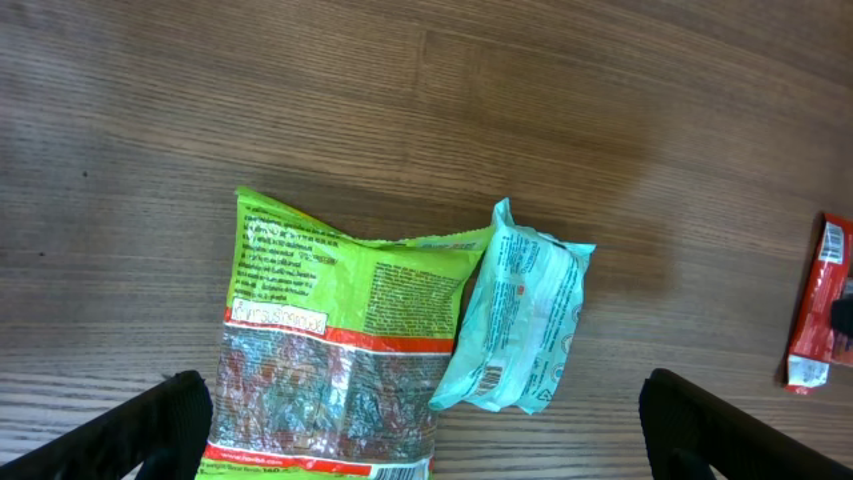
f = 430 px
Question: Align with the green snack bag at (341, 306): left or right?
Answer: Easy: left.

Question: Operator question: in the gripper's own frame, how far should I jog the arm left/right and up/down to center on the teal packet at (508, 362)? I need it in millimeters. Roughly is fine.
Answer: Aligning the claw with the teal packet at (508, 362) in gripper coordinates takes 46 mm right and 99 mm down.

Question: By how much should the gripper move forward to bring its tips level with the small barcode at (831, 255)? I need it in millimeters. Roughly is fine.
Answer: The small barcode at (831, 255) is 251 mm ahead.

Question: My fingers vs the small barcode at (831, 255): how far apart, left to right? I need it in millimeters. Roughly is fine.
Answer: 341 mm right, more or less.

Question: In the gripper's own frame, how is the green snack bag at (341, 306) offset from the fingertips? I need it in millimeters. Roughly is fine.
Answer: You'd move 45 mm left, 59 mm down and 120 mm forward.

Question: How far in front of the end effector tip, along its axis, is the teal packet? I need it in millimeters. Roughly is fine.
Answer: I'd say 121 mm.

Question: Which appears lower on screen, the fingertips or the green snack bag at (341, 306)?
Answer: In the image, the fingertips appear lower than the green snack bag at (341, 306).

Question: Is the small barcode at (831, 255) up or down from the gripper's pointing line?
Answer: In the end effector's frame, pointing straight at the small barcode at (831, 255) requires the gripper to move down.

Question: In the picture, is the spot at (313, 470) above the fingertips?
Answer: No.

